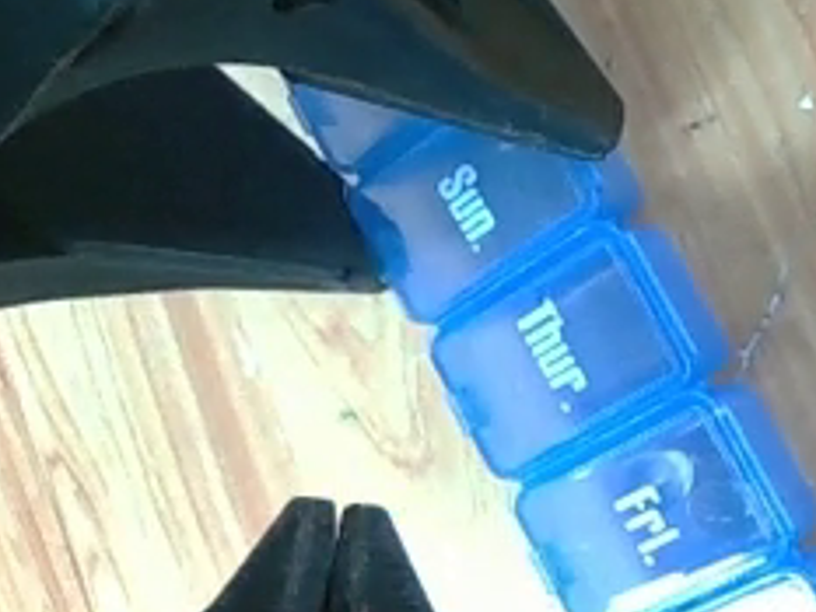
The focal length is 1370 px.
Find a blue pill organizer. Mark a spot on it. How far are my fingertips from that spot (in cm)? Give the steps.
Where the fingertips would meet: at (336, 541), depth ≈ 14.9 cm
Blue pill organizer: at (667, 508), depth ≈ 20.1 cm
Forward = object depth - fingertip depth = 20.1 - 14.9 = 5.2 cm
Right of the fingertips ≈ 4.6 cm
Down from the fingertips ≈ 0.2 cm
Straight-line distance = √(forward² + right² + down²) = √(5.2² + 4.6² + 0.2²) = 6.9 cm
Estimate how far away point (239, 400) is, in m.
0.27
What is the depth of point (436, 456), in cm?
25.0
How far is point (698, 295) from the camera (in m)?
0.21
